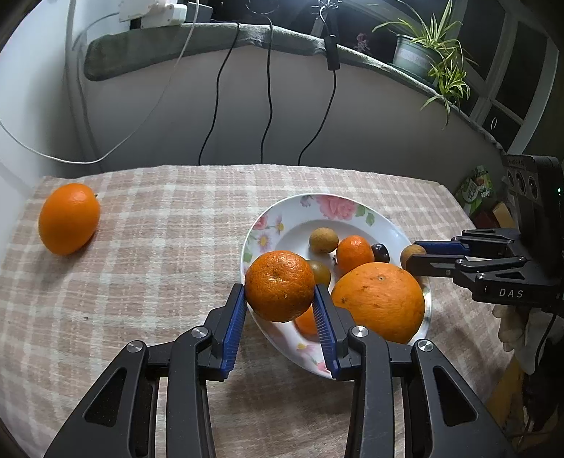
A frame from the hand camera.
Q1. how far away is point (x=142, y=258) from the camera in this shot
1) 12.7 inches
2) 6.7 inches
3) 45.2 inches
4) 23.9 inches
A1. 2)

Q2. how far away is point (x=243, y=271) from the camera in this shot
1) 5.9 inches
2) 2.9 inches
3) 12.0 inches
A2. 1)

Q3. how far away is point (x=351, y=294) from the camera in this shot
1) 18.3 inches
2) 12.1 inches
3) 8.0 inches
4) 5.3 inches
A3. 4)

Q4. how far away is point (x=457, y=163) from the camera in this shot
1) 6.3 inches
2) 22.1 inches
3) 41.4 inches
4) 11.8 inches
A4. 2)

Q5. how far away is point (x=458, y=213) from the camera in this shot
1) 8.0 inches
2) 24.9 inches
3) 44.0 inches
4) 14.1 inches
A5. 4)

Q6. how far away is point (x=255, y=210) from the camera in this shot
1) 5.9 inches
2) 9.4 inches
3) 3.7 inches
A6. 2)

